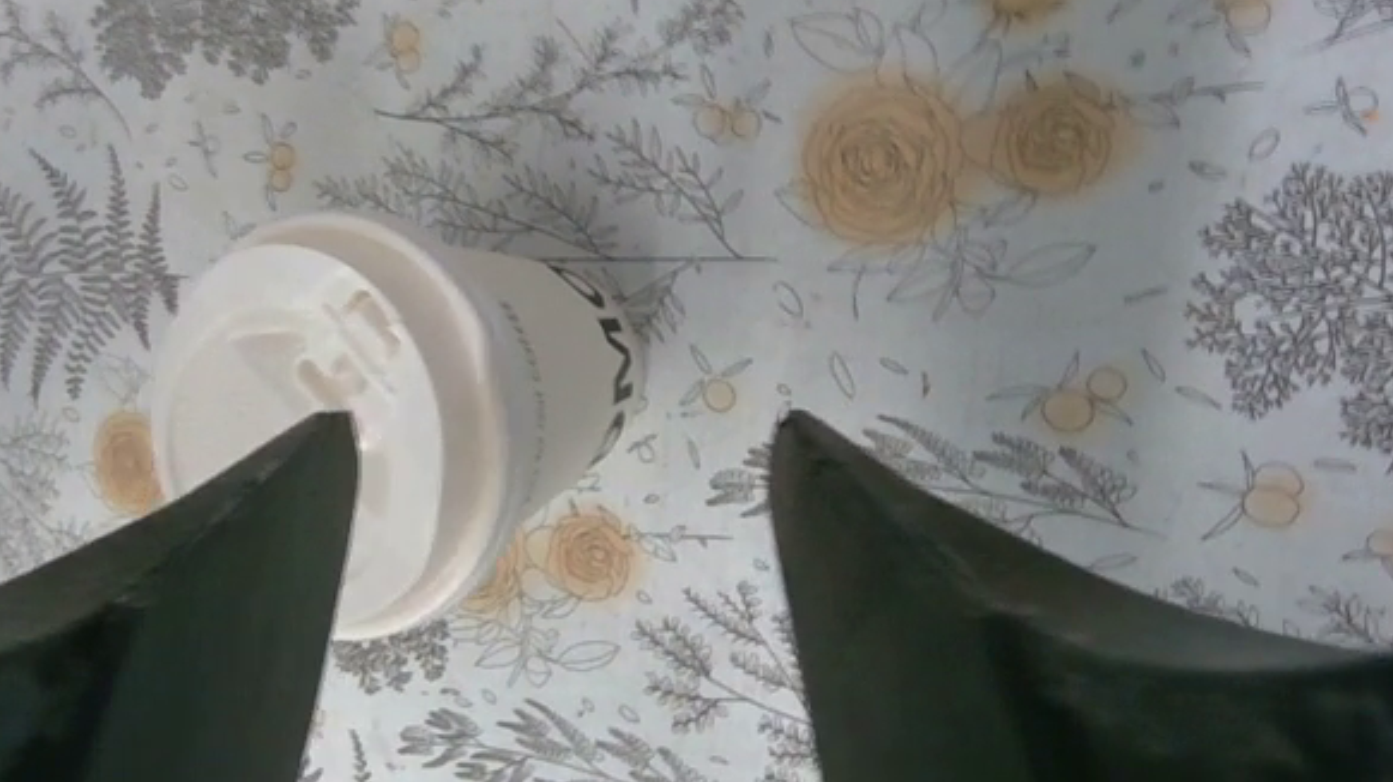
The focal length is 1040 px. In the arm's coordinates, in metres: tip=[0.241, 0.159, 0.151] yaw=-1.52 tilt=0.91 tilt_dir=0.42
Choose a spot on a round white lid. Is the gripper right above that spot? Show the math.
Round white lid: pixel (288, 346)
Spot straight below the gripper: (796, 341)
Offset right in the image ≈ -0.074 m
Offset up in the image ≈ 0.007 m
Image right, in the arm's axes = (cos(yaw), sin(yaw)) = (cos(-1.52), sin(-1.52)) = (0.051, -0.999)
Image up, in the arm's axes = (-sin(yaw), cos(yaw)) = (0.999, 0.051)
Move = offset right × image right + offset up × image up = -0.074 × (0.051, -0.999) + 0.007 × (0.999, 0.051) = (0.003, 0.074) m
Target = tip + move = (0.241, 0.159) + (0.003, 0.074) = (0.244, 0.233) m
Distance to move = √(0.003² + 0.074²) = 0.074 m
Lined up (within 0.02 m)? 0.074 ≥ 0.02, so no
